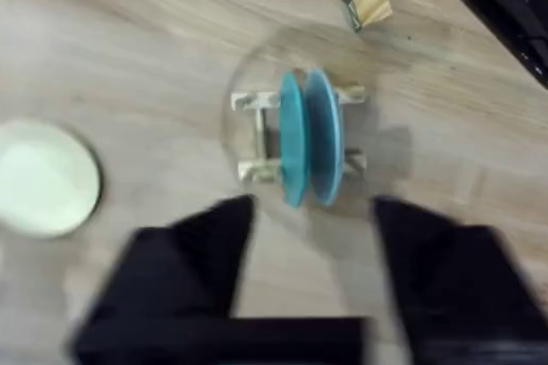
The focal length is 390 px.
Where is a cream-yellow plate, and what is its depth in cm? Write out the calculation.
Pixel: (34, 178)
Edge pixels: (12, 230), (60, 125)
Apparent span = √((60 − 12)² + (230 − 125)²) = 115 px
True span ≈ 11.8 cm
Depth = focal length × true span / apparent span = 390 × 11.8 / 115 = 40.0 cm
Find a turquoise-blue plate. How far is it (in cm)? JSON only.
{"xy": [294, 138], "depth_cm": 30.2}
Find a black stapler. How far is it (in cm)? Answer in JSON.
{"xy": [528, 30], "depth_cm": 34.8}
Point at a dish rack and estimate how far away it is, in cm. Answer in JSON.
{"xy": [257, 100], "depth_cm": 37.3}
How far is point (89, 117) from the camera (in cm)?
37.0
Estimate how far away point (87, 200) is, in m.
0.38
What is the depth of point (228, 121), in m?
0.38
